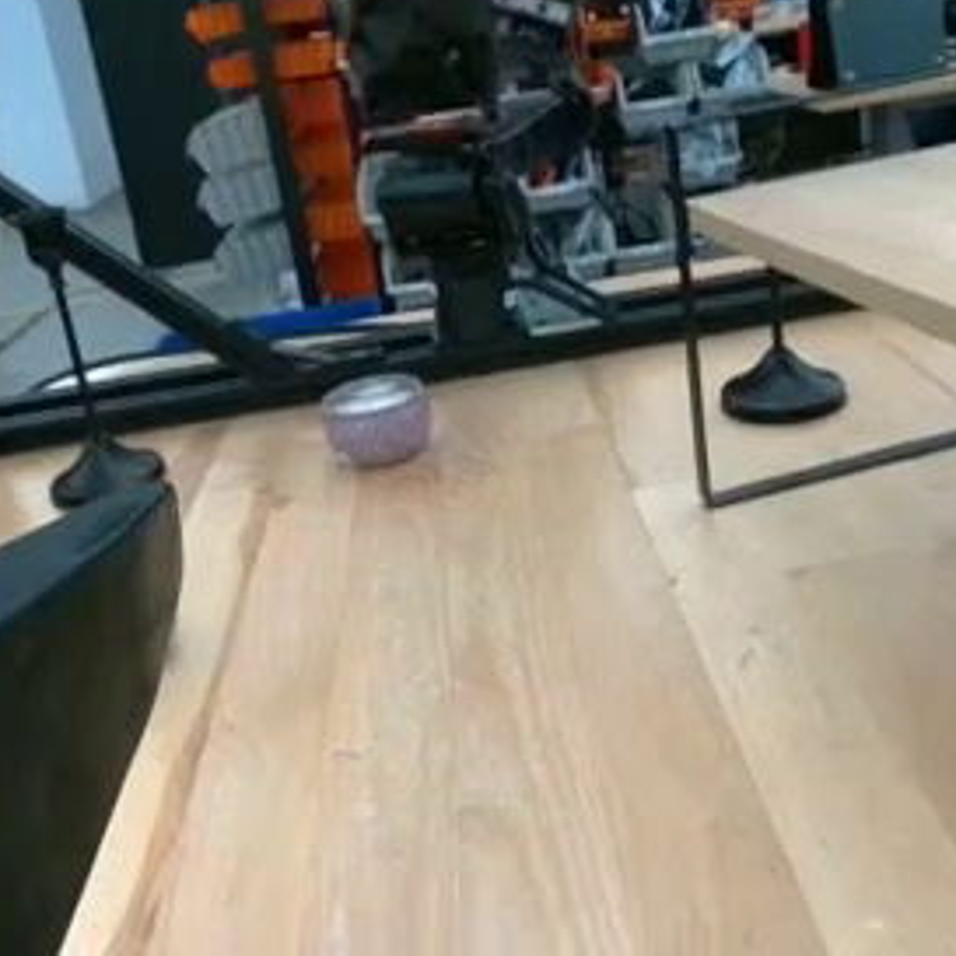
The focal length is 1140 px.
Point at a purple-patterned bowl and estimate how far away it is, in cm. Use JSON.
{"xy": [379, 407], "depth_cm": 63.4}
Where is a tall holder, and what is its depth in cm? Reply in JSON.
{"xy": [786, 393], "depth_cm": 62.3}
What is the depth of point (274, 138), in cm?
288.4
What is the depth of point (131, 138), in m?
4.71
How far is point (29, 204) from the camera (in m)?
0.73
